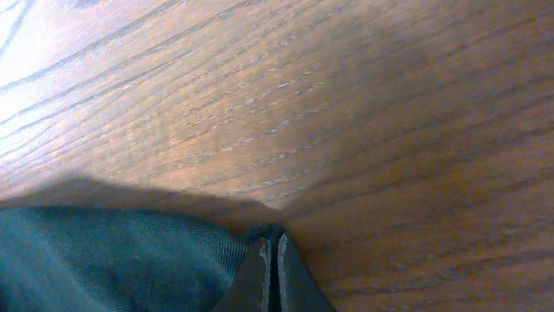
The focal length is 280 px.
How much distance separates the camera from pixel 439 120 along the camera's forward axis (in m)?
0.079

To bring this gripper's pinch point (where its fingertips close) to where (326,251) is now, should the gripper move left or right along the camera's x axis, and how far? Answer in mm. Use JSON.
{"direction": "right", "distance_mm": 17}

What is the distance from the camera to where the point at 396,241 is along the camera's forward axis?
0.272ft

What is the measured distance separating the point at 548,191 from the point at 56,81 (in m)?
0.233

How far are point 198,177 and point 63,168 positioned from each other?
0.105 m

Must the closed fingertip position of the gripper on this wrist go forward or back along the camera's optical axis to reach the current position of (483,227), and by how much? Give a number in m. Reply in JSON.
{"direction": "back", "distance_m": 0.021}

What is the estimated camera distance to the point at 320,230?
93 mm

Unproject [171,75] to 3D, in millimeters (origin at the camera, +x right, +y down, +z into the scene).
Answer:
(-47, -36, 127)

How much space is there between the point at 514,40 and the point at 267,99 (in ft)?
0.239

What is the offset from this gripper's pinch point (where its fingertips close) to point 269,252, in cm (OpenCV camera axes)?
(-0.1, -0.7, -1.4)

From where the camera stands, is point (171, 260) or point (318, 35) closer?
point (318, 35)

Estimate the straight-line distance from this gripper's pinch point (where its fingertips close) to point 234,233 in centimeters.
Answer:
2.2

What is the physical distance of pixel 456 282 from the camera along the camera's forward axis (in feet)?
0.248

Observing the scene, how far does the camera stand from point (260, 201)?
0.104 metres

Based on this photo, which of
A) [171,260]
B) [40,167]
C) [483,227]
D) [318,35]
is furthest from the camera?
[40,167]

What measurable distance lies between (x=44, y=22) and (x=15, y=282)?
0.163 m

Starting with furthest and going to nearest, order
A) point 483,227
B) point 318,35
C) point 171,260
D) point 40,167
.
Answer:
point 40,167 → point 171,260 → point 318,35 → point 483,227

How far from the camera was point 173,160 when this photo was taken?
12.5 cm

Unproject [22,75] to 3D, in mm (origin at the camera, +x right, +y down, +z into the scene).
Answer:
(-174, -54, 192)

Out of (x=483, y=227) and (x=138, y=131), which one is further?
(x=138, y=131)

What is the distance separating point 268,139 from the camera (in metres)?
0.103

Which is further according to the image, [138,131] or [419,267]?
[138,131]

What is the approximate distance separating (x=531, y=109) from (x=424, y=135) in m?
0.024

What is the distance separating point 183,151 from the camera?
0.123 meters

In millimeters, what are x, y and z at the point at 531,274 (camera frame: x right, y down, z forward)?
(63, 29, 69)

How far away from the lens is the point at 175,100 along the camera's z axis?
12.6cm

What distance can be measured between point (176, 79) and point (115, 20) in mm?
58
